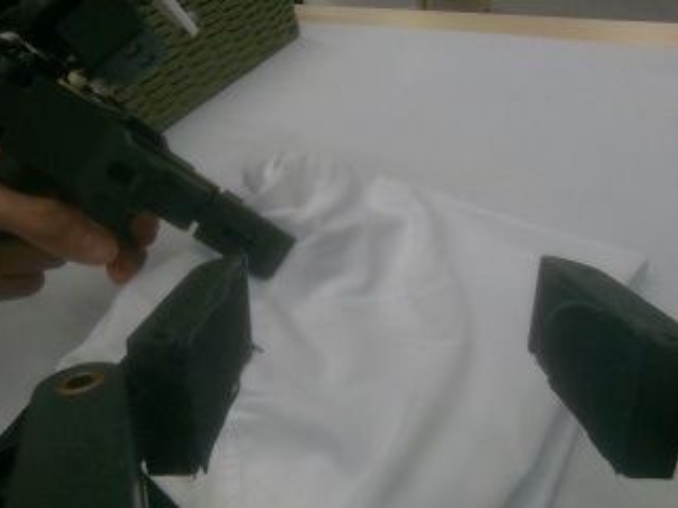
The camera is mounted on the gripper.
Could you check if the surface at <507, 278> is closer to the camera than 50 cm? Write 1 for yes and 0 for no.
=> 1
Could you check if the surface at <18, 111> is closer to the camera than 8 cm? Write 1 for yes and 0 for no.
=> 0
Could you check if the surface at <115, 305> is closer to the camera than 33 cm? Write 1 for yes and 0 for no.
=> 1
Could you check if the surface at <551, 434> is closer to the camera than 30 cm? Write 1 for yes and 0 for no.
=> 1
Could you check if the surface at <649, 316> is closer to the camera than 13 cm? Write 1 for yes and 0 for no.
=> 1
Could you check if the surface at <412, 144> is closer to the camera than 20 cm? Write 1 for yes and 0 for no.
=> 0
